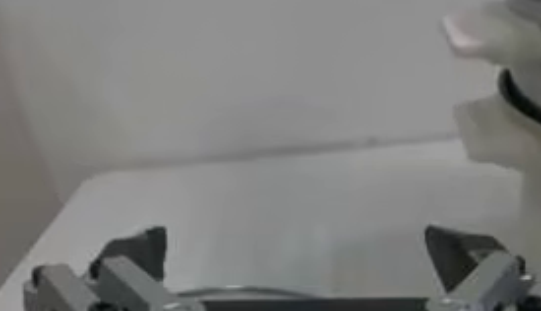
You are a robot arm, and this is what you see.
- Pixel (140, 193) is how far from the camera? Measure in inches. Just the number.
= 26.6
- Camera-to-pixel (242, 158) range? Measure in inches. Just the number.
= 28.6
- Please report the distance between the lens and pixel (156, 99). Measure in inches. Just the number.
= 28.3
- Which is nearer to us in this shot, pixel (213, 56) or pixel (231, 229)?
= pixel (231, 229)
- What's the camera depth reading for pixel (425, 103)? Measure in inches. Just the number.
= 27.5
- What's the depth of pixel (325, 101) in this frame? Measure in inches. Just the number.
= 27.8
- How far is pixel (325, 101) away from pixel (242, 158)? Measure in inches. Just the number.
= 4.4
